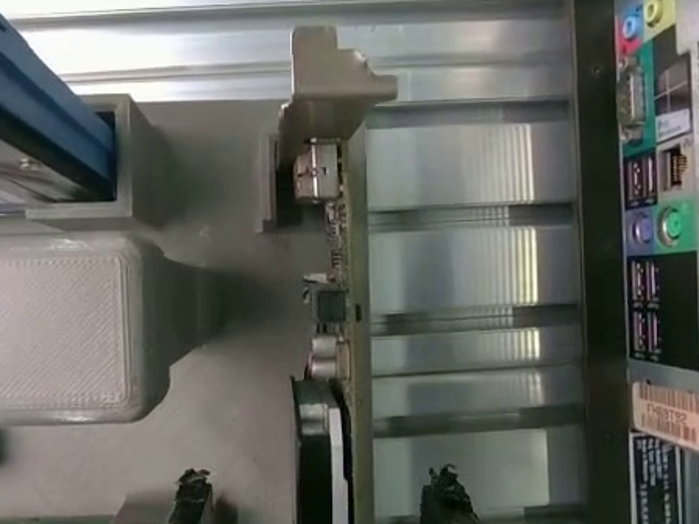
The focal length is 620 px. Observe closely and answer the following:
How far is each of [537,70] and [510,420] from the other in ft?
0.44

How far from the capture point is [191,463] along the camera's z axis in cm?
22.2

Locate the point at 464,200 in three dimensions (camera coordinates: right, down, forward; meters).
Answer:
(0.043, -0.023, 0.243)

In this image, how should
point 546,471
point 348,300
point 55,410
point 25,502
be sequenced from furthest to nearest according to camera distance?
1. point 546,471
2. point 25,502
3. point 348,300
4. point 55,410

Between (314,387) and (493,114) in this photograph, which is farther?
(493,114)

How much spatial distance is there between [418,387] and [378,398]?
16 millimetres

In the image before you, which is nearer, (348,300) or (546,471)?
(348,300)

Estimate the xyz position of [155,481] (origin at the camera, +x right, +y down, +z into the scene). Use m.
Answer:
(-0.073, 0.082, 0.220)

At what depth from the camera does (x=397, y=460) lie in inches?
9.33

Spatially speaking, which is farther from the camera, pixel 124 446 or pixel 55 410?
pixel 124 446

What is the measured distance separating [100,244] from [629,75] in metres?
0.20

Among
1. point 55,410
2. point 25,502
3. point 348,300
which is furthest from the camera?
point 25,502

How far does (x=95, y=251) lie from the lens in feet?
0.28

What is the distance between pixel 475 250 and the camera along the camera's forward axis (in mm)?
243

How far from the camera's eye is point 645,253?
219mm

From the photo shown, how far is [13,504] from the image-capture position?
21.2 centimetres

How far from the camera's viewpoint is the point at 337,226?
0.16 m

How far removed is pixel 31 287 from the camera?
3.32 inches

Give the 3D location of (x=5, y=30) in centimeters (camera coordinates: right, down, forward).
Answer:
(-6.4, -4.3, 11.2)

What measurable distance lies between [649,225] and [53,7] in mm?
229

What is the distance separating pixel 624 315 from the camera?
0.23 metres

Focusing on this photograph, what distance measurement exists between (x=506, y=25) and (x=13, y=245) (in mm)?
213

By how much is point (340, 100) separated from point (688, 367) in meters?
0.15
